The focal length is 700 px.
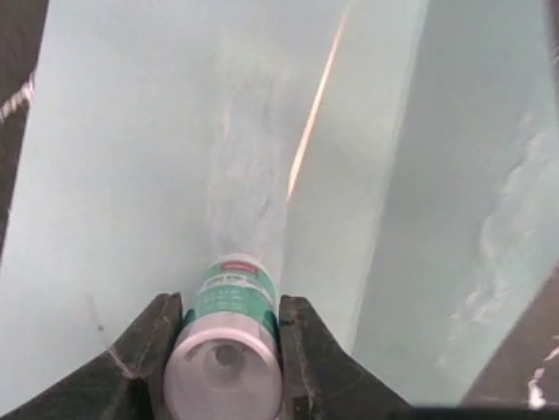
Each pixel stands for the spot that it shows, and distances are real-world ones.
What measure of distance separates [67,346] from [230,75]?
0.318ft

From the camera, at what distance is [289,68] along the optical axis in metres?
0.21

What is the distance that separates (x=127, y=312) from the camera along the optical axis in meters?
0.21

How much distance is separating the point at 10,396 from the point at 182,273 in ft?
0.22

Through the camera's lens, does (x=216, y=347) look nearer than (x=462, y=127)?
Yes

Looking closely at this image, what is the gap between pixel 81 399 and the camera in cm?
8.7

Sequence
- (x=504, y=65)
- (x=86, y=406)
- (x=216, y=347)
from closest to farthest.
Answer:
(x=86, y=406) < (x=216, y=347) < (x=504, y=65)

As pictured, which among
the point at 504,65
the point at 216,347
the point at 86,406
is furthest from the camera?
the point at 504,65

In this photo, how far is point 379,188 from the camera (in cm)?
21.0

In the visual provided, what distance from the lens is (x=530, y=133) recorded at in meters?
0.21

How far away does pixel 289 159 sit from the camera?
0.21m

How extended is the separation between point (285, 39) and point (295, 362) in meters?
0.13

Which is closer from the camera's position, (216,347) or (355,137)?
(216,347)

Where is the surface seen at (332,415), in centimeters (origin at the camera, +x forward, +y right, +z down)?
(8.1, 0.6, 2.4)

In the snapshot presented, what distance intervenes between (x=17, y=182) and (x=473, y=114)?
139 mm

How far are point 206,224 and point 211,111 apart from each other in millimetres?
34

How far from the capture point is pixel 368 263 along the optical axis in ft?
0.69

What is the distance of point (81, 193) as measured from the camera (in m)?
0.21

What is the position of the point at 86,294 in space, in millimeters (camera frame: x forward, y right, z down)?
(215, -59, 26)

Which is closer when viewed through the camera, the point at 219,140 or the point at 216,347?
the point at 216,347

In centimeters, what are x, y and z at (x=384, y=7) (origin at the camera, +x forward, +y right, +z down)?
(20.8, 3.1, -5.9)

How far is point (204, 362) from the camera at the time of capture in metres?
0.12

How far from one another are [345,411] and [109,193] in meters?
0.15
